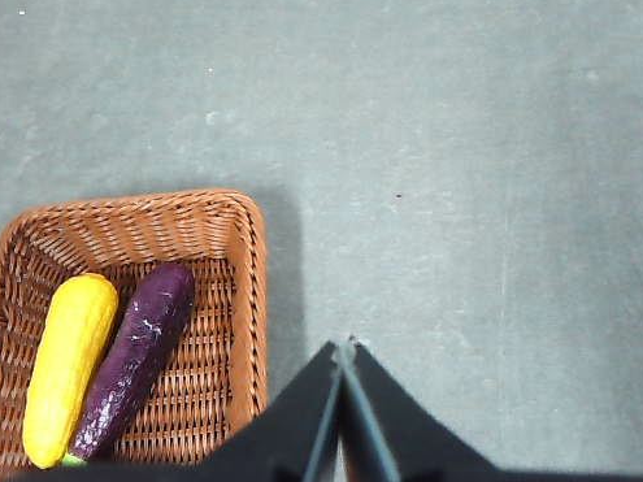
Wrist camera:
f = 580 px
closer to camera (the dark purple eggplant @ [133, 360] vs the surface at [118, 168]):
dark purple eggplant @ [133, 360]
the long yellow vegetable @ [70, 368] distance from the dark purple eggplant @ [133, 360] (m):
0.042
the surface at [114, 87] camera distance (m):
0.558
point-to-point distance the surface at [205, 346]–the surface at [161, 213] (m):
0.104
